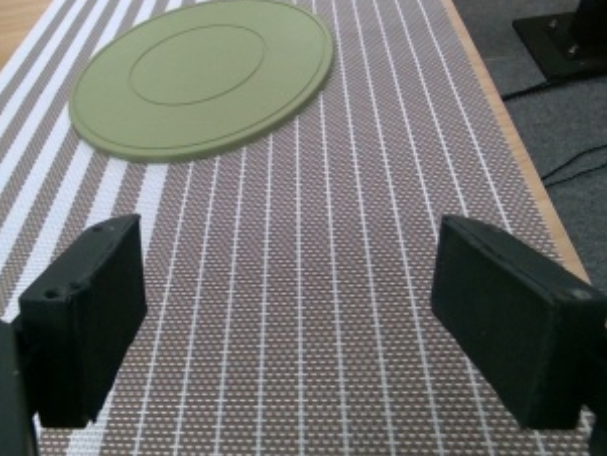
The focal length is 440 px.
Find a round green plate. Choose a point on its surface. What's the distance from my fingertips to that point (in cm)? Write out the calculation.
Where the fingertips would meet: pixel (287, 241), depth ≈ 11.2 cm
Round green plate: pixel (192, 85), depth ≈ 24.9 cm
Forward = object depth - fingertip depth = 24.9 - 11.2 = 13.7 cm
Right of the fingertips ≈ -4.3 cm
Down from the fingertips ≈ -8.0 cm
Straight-line distance = sqrt(forward^2 + right^2 + down^2) = sqrt(13.7^2 + (-4.3)^2 + (-8.0)^2) = 16.4 cm
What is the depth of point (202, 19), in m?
0.299
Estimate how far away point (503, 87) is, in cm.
121.1
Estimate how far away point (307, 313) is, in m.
0.154
